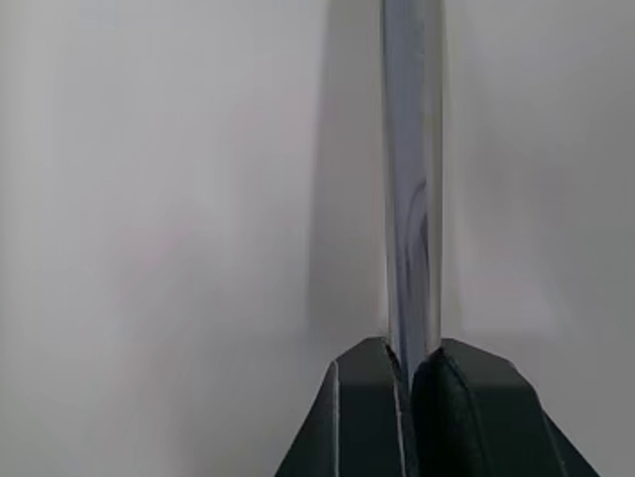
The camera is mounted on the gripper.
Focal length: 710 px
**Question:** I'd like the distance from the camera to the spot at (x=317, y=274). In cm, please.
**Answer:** 10.5 cm.

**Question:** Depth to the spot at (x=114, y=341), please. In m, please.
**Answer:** 0.104 m.

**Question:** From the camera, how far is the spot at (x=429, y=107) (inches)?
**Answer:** 4.2 in.

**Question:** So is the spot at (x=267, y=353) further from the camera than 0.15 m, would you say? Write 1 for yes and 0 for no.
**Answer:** 0

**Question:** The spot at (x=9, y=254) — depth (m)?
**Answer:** 0.110 m.

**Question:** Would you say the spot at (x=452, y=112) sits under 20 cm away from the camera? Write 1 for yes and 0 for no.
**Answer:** 1

